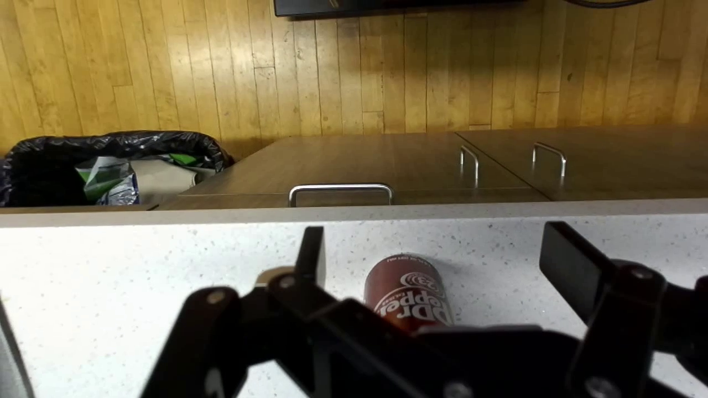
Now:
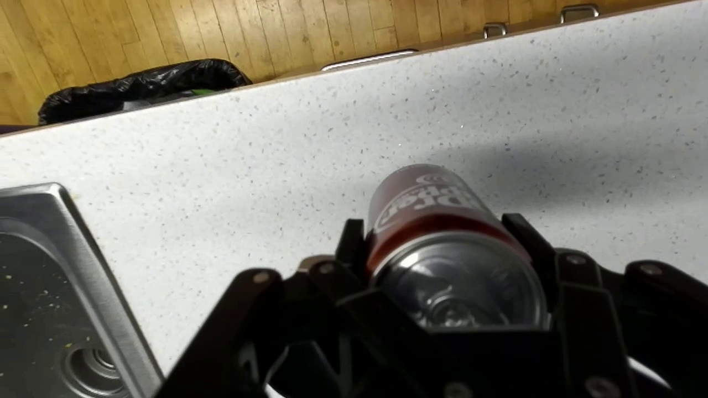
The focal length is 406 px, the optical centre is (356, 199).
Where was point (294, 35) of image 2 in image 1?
[285, 104]
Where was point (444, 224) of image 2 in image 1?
moved
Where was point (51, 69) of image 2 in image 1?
[35, 98]
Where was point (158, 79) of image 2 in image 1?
[137, 143]
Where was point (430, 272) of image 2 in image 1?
out of view
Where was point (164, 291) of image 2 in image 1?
out of view
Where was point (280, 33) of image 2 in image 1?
[272, 101]
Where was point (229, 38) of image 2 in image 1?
[222, 97]
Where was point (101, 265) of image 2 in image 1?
[18, 371]
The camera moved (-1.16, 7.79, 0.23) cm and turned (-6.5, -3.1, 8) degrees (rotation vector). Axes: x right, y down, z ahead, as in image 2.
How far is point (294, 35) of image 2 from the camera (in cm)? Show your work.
Same point in image 1: (285, 104)
Lens distortion: small
Without the rotation = (285, 104) rotated by (6.5, 3.1, -8) degrees = (289, 65)
Disparity in y = 65 - 35 = 30 px
Pixels from centre = 65 - 199 = -134 px
Depth = (focal length * move down - pixels from centre * move ahead) / disparity = (406 * 7.79 - (-134) * 0.23) / 30 = (3162.74 - (-30.82)) / 30 = 3193.56 / 30 = 106.5 cm
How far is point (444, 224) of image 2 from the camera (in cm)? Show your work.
Same point in image 1: it moved, so can't triangulate
Depth by eye ≈ 12.0 cm
